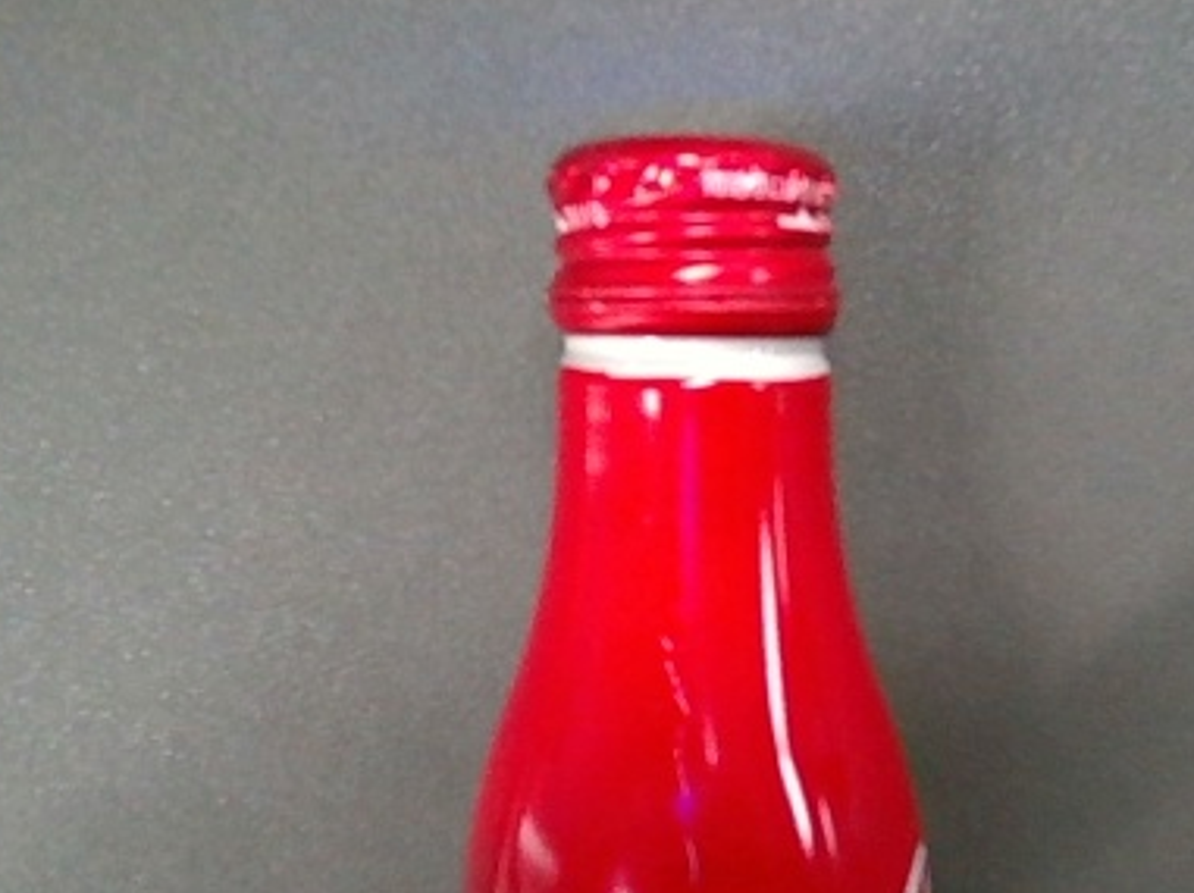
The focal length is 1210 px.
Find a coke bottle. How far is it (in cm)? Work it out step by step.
Pixel: (691, 813)
Edges: (490, 756), (904, 756)
Span in the image = 904 - 490 = 414 px
Physical span ≈ 4.2 cm
Distance = focal length * physical span / span in the image = 1210 * 4.2 / 414 = 12.3 cm
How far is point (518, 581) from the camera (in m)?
0.150
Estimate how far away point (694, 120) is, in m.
0.137
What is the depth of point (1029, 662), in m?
0.150
